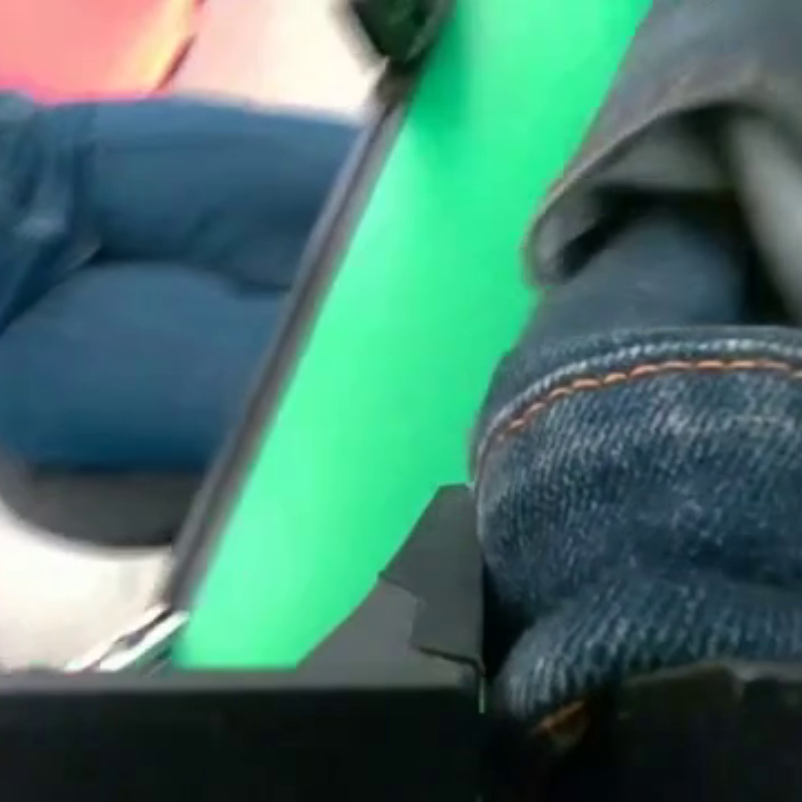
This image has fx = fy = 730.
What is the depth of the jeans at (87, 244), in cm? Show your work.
Real span ≈ 27.9 cm
Edges: (1, 446), (148, 102)
Span in the image = sqrt((148 - 1)^2 + (446 - 102)^2) = 374 px
Distance from the camera = focal length * real span / span in the image = 730 * 27.9 / 374 = 54.5 cm
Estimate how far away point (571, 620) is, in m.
0.07
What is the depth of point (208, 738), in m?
0.04
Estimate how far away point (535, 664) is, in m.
0.07
